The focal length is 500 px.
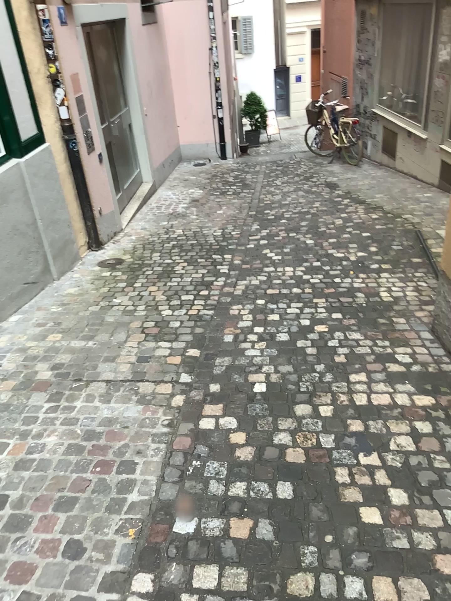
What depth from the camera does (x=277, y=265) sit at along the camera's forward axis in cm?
443

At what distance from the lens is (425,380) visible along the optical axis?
2666 mm

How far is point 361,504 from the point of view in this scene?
1946 mm

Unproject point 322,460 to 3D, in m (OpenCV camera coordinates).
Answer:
(0.42, 0.72, 2.18)

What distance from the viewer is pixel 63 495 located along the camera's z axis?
2.07 meters

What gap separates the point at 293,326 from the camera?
337 centimetres

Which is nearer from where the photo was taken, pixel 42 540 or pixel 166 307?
pixel 42 540

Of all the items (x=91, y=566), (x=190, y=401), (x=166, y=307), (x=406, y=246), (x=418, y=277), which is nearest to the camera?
(x=91, y=566)

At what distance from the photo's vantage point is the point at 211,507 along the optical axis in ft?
6.50

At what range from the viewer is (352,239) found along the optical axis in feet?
16.3

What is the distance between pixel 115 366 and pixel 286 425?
1129mm

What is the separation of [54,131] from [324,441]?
11.7 ft

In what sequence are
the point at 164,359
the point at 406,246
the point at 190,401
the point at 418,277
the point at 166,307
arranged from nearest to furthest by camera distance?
the point at 190,401 → the point at 164,359 → the point at 166,307 → the point at 418,277 → the point at 406,246

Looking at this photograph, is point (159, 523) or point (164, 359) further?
point (164, 359)

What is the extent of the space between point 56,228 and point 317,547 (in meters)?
3.52

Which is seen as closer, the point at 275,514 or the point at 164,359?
the point at 275,514

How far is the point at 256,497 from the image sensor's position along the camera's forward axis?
2.01 metres

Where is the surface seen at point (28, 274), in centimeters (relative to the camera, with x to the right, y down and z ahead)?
(-155, -15, 396)

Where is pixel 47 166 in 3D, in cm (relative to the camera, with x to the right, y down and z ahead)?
(-151, -108, 427)

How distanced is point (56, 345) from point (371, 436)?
203 centimetres

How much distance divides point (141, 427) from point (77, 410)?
38 cm

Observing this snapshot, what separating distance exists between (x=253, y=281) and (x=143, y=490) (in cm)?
232

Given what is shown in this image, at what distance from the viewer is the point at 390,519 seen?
6.16 ft
